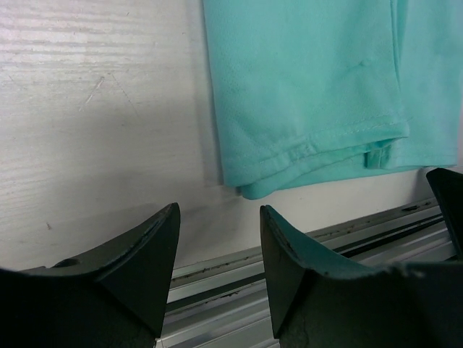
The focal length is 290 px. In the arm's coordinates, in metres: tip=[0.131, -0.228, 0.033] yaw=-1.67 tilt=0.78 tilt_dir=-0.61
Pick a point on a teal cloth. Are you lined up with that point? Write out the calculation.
Teal cloth: at (335, 90)
Spot straight below the gripper: (207, 199)
Gap right in the picture ≈ 0.084 m
Gap up in the picture ≈ 0.065 m
Picture right, in the arm's axes = (cos(yaw), sin(yaw)) = (cos(-1.67), sin(-1.67)) = (-0.099, -0.995)
Picture up, in the arm's axes = (-sin(yaw), cos(yaw)) = (0.995, -0.099)
Move = gap right * picture right + gap up * picture up = 0.084 * (-0.099, -0.995) + 0.065 * (0.995, -0.099) = (0.056, -0.090) m
New position = tip + move = (0.131, -0.228) + (0.056, -0.090) = (0.187, -0.318) m
Distance to move = sqrt(0.056^2 + (-0.090)^2) = 0.106 m
Lined up (within 0.02 m)? 0.106 >= 0.02, so no
